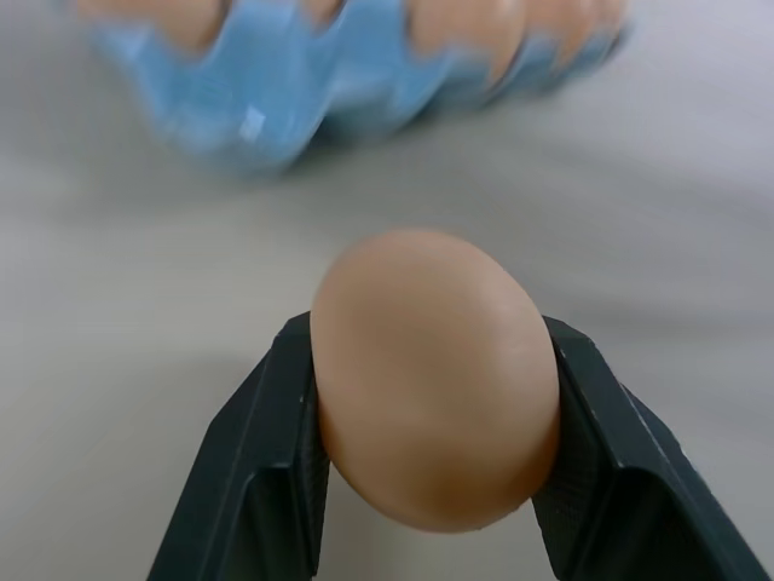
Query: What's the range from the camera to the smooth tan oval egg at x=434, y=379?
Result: 0.064 metres
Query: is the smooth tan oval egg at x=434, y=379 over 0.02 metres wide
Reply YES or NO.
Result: YES
